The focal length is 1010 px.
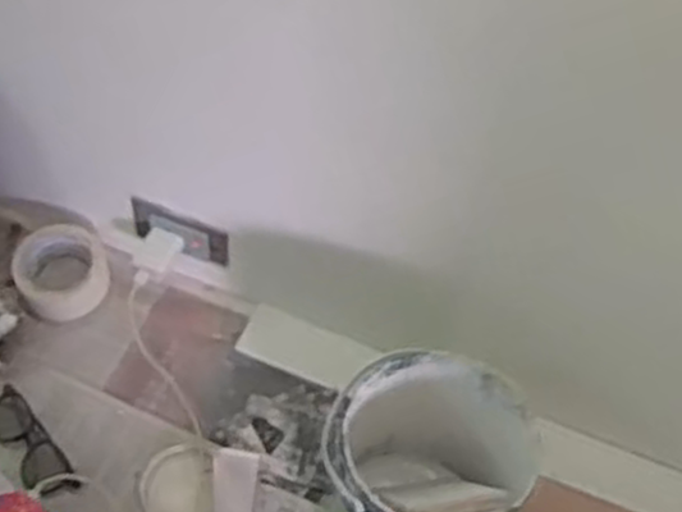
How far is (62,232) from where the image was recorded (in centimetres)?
116.8

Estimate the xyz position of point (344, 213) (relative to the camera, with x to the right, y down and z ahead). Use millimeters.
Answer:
(4, -45, 1070)

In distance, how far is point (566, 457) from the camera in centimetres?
108.8

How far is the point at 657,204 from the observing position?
896mm

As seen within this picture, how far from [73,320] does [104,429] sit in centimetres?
13.6

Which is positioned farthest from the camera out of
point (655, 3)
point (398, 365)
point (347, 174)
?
point (347, 174)

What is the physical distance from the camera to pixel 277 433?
1073 millimetres

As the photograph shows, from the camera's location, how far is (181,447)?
1.069m

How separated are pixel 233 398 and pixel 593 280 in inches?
15.87

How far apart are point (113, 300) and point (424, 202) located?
0.386m

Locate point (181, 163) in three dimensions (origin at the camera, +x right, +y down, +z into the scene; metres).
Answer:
(-0.174, -0.101, 1.107)

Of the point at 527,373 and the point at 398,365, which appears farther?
the point at 527,373

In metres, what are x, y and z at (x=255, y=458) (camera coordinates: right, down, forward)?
(-0.089, 0.212, 1.059)

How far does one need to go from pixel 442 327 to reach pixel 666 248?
269mm

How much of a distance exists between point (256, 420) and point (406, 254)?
0.238 meters

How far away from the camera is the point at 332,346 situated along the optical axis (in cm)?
114.5

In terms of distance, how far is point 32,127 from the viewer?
1.137m

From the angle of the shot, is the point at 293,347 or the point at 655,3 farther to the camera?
the point at 293,347

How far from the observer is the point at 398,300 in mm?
1103

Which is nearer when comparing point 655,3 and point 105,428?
point 655,3

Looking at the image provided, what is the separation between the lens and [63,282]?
1181 millimetres

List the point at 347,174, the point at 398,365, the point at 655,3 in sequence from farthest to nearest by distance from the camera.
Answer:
1. the point at 347,174
2. the point at 398,365
3. the point at 655,3

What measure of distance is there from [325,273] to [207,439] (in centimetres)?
21.9
